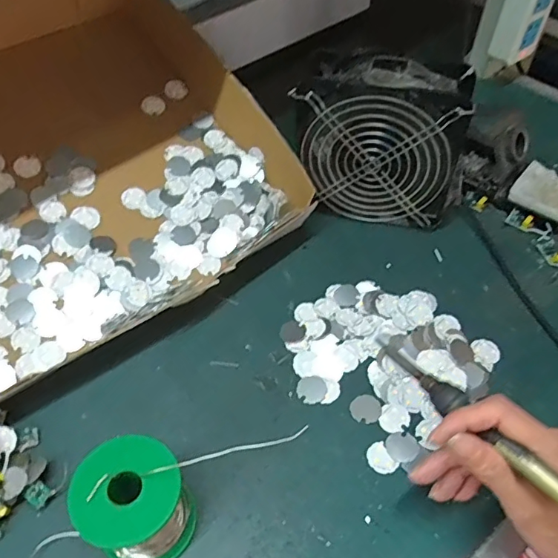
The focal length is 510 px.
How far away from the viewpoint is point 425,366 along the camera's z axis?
424 mm

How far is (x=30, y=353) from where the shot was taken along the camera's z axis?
440 millimetres

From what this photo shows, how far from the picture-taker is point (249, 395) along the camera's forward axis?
42.1 cm

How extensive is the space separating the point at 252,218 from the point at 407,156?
0.161 meters

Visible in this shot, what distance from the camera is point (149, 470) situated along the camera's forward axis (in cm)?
31.2

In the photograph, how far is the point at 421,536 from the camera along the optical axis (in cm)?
35.0

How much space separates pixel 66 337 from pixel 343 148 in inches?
12.12

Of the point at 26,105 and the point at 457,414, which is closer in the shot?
the point at 457,414

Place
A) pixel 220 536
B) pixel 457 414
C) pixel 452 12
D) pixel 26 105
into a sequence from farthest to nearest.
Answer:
pixel 452 12, pixel 26 105, pixel 220 536, pixel 457 414

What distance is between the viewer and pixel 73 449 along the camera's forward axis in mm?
392

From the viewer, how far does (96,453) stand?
0.322 meters

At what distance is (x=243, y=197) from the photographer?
20.89 inches

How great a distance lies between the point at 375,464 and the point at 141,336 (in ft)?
0.751

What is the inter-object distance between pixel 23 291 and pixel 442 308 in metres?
0.386

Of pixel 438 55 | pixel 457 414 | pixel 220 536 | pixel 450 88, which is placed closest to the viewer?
pixel 457 414

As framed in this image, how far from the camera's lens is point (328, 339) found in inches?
17.66

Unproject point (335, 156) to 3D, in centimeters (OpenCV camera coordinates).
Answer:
(5.3, -11.5, 49.5)

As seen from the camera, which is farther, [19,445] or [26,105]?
[26,105]

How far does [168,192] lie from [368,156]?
0.204 metres

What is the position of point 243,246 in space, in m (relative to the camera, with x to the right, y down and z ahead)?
(-0.036, -0.031, 0.506)

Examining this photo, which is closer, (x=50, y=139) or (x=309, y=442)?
(x=309, y=442)

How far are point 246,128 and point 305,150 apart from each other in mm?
89

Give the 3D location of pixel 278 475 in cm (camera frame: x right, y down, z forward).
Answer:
(0.0, 15.0, 37.7)
